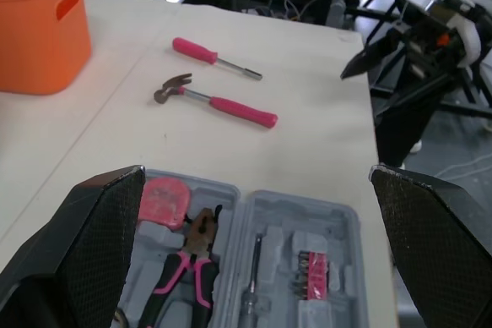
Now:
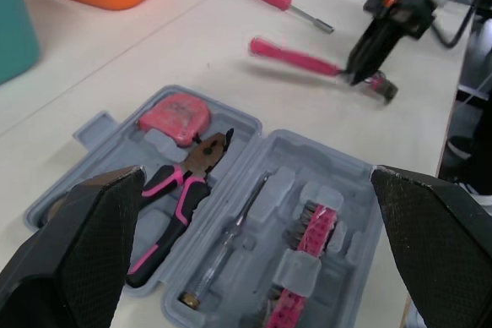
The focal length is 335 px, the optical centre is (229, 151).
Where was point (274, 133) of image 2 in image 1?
[252, 195]
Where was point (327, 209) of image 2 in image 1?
[318, 254]
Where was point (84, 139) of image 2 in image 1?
hidden
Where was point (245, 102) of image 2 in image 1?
[212, 167]
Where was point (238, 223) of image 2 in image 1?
[252, 290]
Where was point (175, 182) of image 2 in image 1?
[184, 269]
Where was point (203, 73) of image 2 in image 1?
[164, 146]
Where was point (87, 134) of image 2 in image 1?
hidden
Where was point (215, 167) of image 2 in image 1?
[214, 244]
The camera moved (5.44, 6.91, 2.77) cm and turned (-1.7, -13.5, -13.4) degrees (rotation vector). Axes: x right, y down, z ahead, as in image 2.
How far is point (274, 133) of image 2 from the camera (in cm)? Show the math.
In image 1: (252, 195)
Lens distortion: small
Without the rotation = (252, 195) rotated by (1.7, 13.5, 13.4) degrees = (323, 200)
Disparity in y = 200 - 133 = 67 px
Pixels from centre = 200 - 151 = 49 px
Depth = (focal length × move down - pixels from centre × move ahead) / disparity = (335 × 6.91 - 49 × 2.77) / 67 = (2314.85 - 135.73) / 67 = 2179.12 / 67 = 32.5 cm
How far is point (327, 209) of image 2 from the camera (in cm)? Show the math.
In image 1: (318, 254)
Lens distortion: small
Without the rotation = (318, 254) rotated by (1.7, 13.5, 13.4) degrees = (379, 281)
Disparity in y = 281 - 209 = 72 px
Pixels from centre = 281 - 151 = 130 px
Depth = (focal length × move down - pixels from centre × move ahead) / disparity = (335 × 6.91 - 130 × 2.77) / 72 = (2314.85 - 360.1) / 72 = 1954.75 / 72 = 27.1 cm
